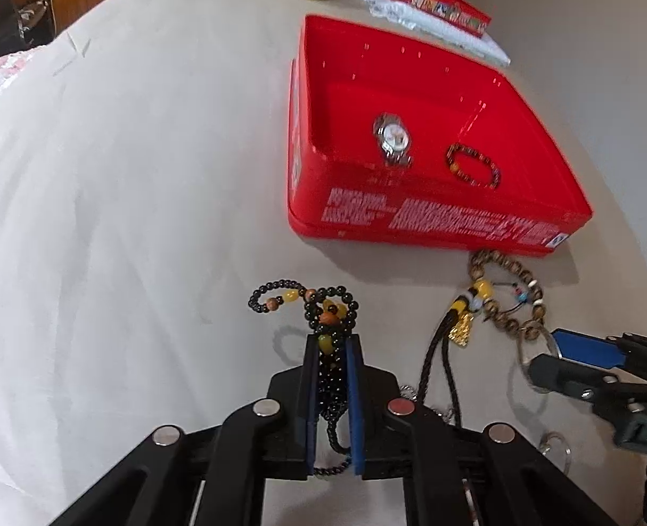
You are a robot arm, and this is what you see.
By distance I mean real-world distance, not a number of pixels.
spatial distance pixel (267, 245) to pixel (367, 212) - 63 millimetres
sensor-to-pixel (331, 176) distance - 161 millimetres
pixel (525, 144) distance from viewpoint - 288 millimetres
